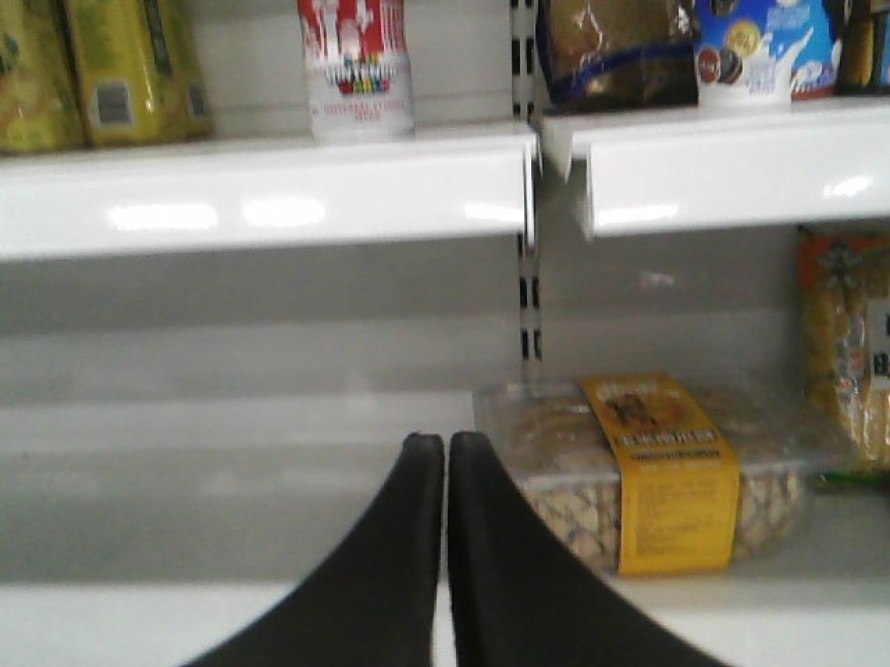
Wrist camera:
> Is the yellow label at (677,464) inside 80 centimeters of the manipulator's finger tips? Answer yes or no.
yes
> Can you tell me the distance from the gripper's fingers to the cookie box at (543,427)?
39.1 centimeters
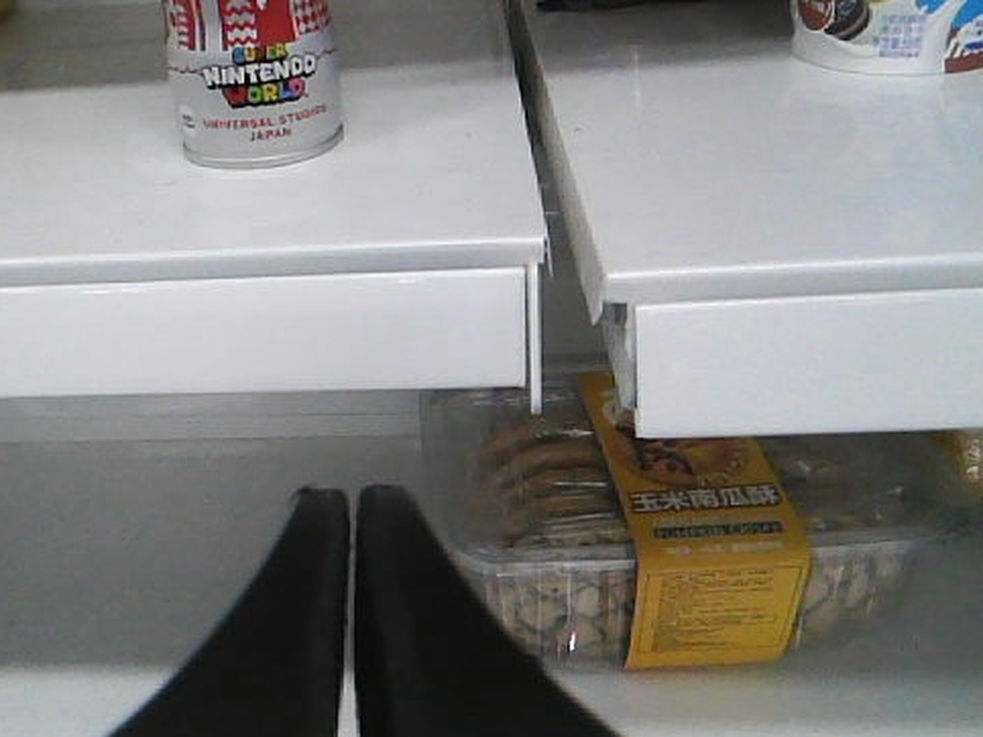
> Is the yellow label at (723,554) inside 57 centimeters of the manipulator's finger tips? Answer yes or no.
yes
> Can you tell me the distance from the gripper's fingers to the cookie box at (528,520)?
36.8 centimeters
